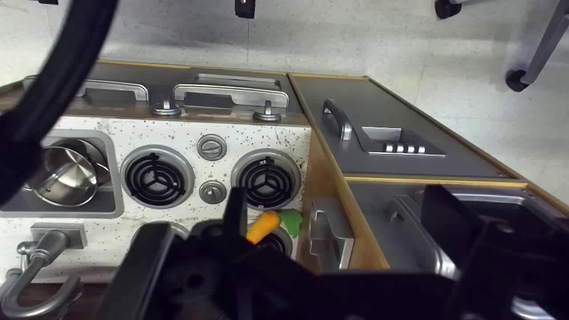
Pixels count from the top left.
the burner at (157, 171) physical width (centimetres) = 12.8
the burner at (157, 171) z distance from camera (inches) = 23.8
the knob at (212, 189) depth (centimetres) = 63.3
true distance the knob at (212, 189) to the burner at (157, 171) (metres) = 0.106
